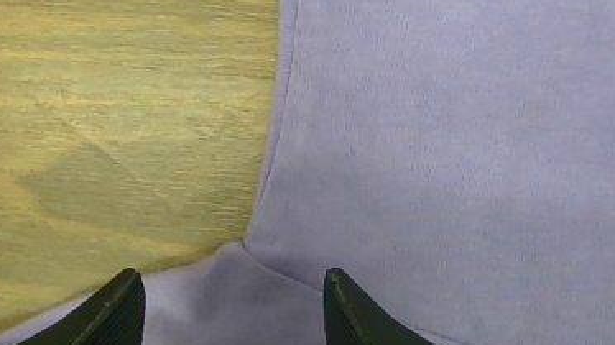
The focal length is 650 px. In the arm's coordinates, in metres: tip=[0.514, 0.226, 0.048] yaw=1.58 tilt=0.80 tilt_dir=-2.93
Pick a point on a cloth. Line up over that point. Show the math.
Cloth: pixel (523, 130)
Spot straight below the gripper: (253, 262)
Offset right in the picture ≈ 0.068 m
Offset up in the picture ≈ 0.034 m
Picture right, in the arm's axes = (cos(yaw), sin(yaw)) = (cos(1.58), sin(1.58)) = (-0.009, 1.000)
Picture up, in the arm's axes = (-sin(yaw), cos(yaw)) = (-1.000, -0.009)
Move = offset right × picture right + offset up × picture up = 0.068 × (-0.009, 1.000) + 0.034 × (-1.000, -0.009) = (-0.035, 0.068) m
Goal = tip + move = (0.514, 0.226) + (-0.035, 0.068) = (0.479, 0.294) m
Distance to move = √((-0.035)² + 0.068²) = 0.076 m
Lined up before moving (within 0.02 m)? 0.076 ≥ 0.02, so no
